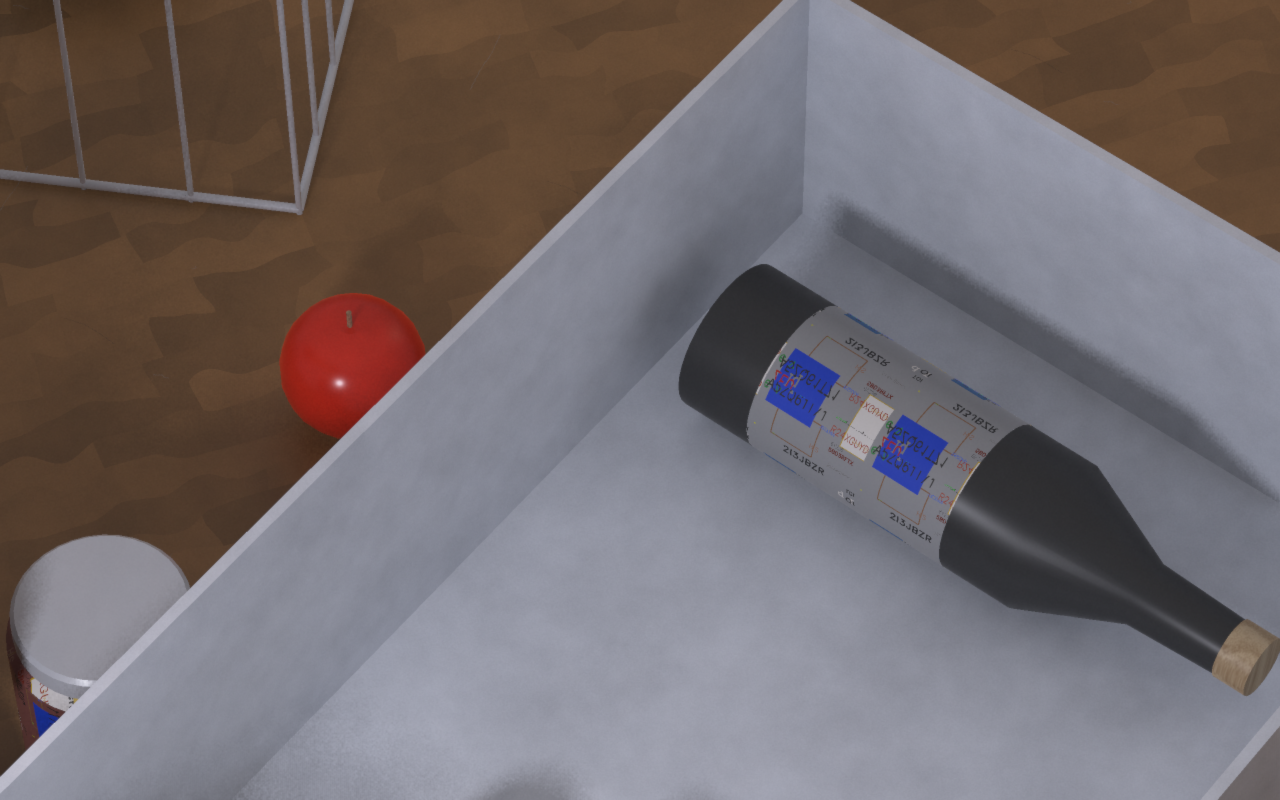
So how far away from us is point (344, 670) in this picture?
Approximately 2.35 meters.
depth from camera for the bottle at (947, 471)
The depth is 2.34 meters.
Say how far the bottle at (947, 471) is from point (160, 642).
approx 0.38 meters
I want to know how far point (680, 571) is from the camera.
That's 2.39 meters.
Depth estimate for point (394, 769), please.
The depth is 2.33 meters.
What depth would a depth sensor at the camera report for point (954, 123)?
About 2.38 meters from the camera.
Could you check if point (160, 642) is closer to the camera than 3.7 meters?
yes
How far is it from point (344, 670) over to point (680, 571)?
approx 0.16 meters
